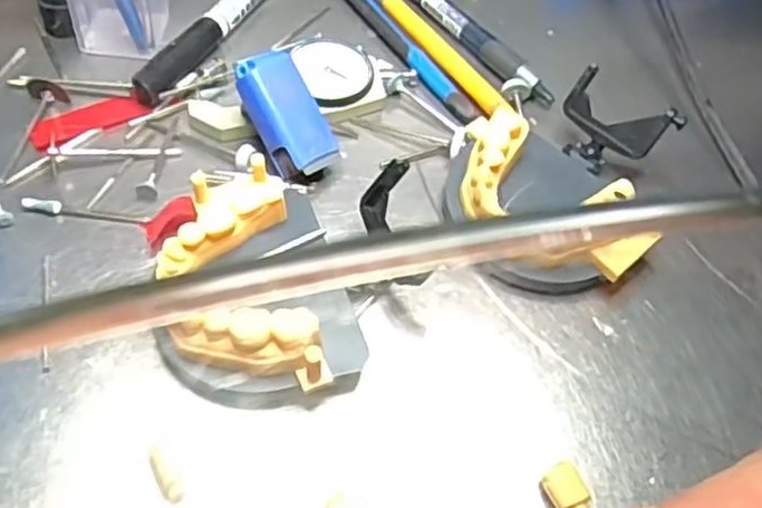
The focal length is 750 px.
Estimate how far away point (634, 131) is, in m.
0.278
